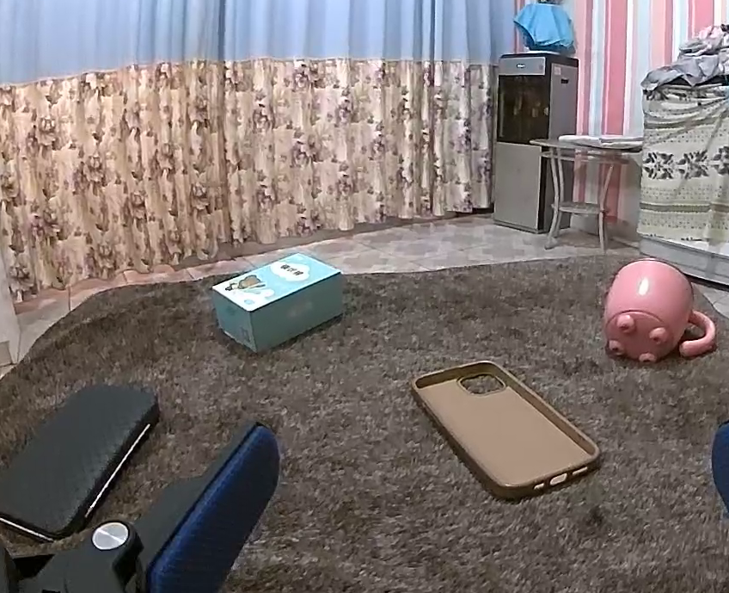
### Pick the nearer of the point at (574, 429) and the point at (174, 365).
Comparing how far the point at (574, 429) and the point at (174, 365) are from the camera, the nearer is the point at (574, 429).

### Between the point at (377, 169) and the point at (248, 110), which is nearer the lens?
Looking at the point at (248, 110) and the point at (377, 169), the camera sits closer to the point at (248, 110).

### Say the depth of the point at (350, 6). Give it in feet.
Relative to the camera, the point at (350, 6) sits at a depth of 8.0 ft.

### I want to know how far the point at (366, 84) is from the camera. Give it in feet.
Judging by eye, the point at (366, 84) is 8.6 ft from the camera.

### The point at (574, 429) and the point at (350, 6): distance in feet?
Taking depth into account, the point at (574, 429) and the point at (350, 6) are 8.7 ft apart.

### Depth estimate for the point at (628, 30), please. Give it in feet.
From the viewpoint of this photo, the point at (628, 30) is 7.6 ft away.

